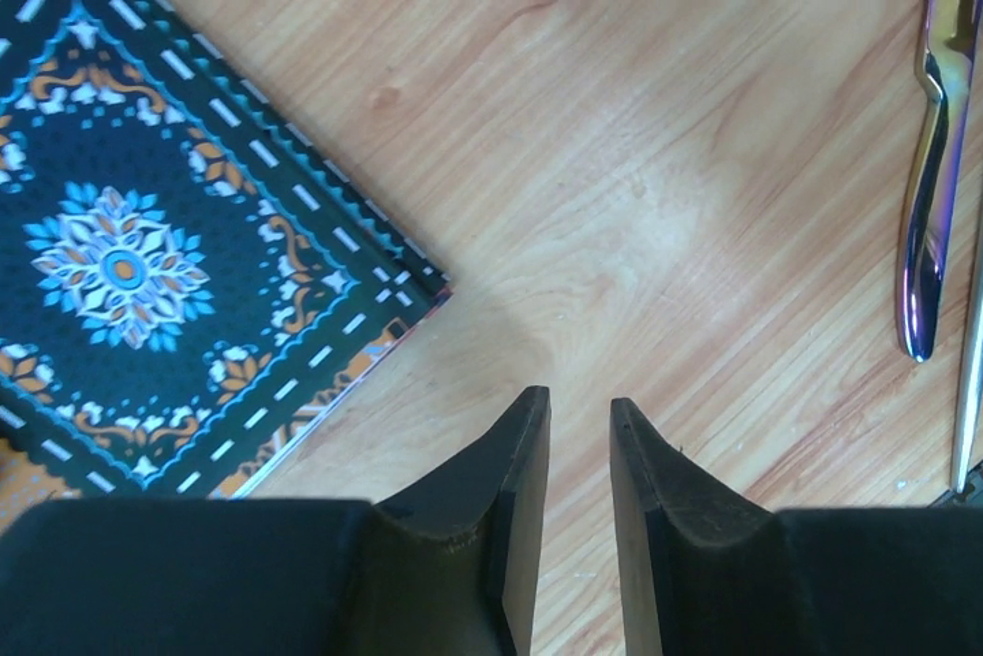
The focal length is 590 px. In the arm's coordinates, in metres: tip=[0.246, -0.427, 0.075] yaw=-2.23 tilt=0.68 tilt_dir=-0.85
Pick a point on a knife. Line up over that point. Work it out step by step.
Knife: at (930, 205)
Spot straight below the gripper: (554, 352)
Error right in the picture ≈ 0.134 m
Error up in the picture ≈ 0.052 m
Picture right, in the arm's axes = (cos(yaw), sin(yaw)) = (cos(-2.23), sin(-2.23)) = (-0.612, -0.790)
Picture up, in the arm's axes = (-sin(yaw), cos(yaw)) = (0.790, -0.612)
Move = error right * picture right + error up * picture up = 0.134 * (-0.612, -0.790) + 0.052 * (0.790, -0.612) = (-0.041, -0.138) m
Goal = tip + move = (0.246, -0.427) + (-0.041, -0.138) = (0.205, -0.565) m
Length of the move = sqrt((-0.041)^2 + (-0.138)^2) = 0.144 m
Lined up to begin with (within 0.02 m)? 0.144 >= 0.02, so no
